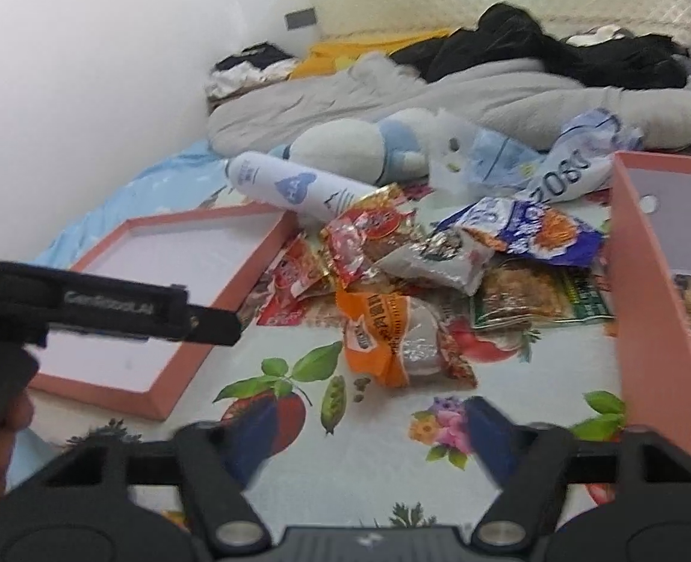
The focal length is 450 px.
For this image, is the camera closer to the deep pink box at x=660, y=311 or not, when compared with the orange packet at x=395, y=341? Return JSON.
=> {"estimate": true}
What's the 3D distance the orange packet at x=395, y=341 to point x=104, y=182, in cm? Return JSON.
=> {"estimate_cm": 151.3}
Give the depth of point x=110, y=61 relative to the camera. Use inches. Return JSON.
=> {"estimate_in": 54.0}
